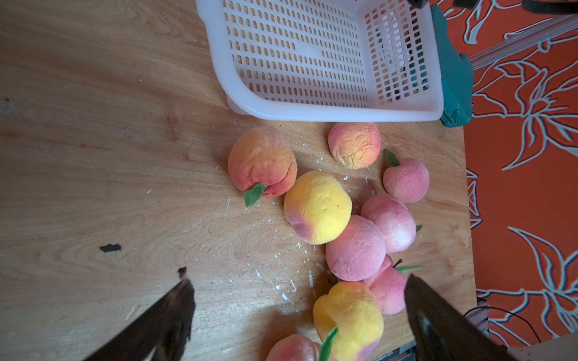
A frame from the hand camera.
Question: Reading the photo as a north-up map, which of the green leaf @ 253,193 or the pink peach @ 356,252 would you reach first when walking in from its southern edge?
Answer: the pink peach

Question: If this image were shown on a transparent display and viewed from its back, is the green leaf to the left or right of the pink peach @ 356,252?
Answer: right

